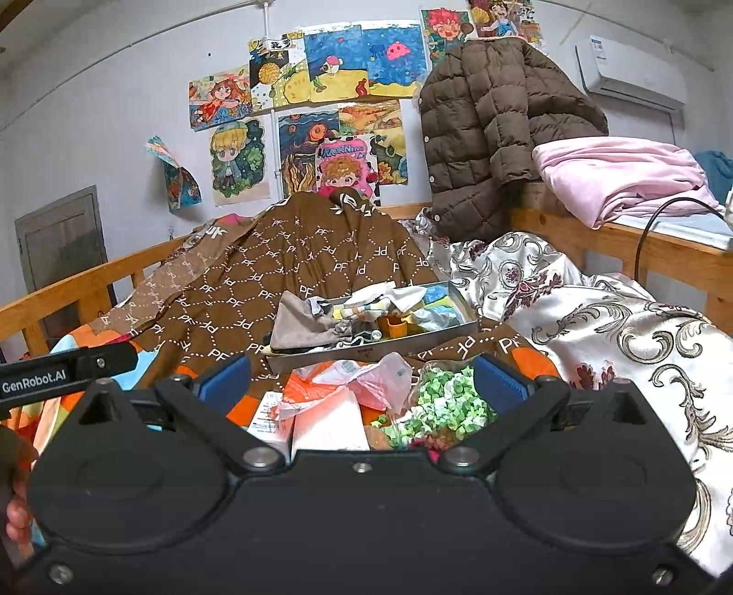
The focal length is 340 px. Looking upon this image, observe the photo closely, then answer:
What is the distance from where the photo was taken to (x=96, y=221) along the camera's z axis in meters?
1.253

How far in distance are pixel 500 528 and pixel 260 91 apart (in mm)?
1558

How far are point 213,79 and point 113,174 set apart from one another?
2.158 ft

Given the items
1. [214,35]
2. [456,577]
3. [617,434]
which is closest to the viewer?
[456,577]

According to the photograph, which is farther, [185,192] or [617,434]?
[185,192]

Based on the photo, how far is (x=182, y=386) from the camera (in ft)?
0.272

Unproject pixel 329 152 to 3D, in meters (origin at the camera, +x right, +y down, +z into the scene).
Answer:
(-0.181, -0.585, 1.315)

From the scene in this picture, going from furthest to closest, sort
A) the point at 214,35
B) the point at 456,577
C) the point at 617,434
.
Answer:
1. the point at 214,35
2. the point at 617,434
3. the point at 456,577

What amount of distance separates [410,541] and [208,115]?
62.99 inches

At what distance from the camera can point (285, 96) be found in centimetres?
123.0

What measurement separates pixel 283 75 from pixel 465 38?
0.839 m

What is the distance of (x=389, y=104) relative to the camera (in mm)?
1278

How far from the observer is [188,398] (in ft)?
0.251

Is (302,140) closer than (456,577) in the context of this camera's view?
No

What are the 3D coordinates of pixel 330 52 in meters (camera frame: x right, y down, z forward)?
(-0.181, -1.037, 1.193)

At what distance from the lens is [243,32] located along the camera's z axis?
44.27 inches

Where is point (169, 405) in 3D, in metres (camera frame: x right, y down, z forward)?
(-0.052, 0.028, 0.073)

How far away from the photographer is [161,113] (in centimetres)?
117.9

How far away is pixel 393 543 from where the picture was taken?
0.039m

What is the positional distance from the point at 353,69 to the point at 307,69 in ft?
0.647

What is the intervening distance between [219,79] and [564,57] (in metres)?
1.685

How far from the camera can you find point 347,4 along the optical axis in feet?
3.713
